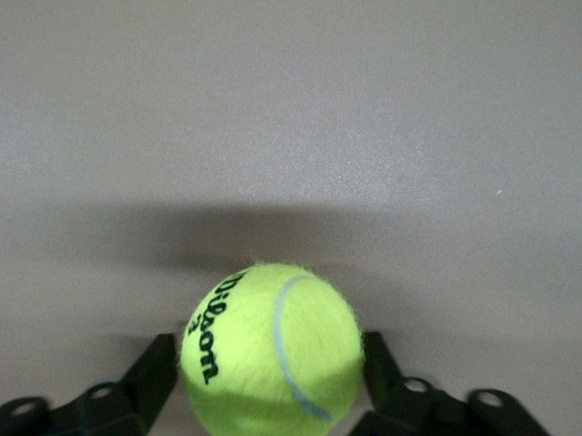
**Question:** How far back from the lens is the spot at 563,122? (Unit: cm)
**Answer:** Depth: 16 centimeters.

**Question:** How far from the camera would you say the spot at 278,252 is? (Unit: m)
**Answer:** About 0.16 meters.

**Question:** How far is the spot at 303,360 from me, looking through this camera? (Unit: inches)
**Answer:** Around 4 inches.

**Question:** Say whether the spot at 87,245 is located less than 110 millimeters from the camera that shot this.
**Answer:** No

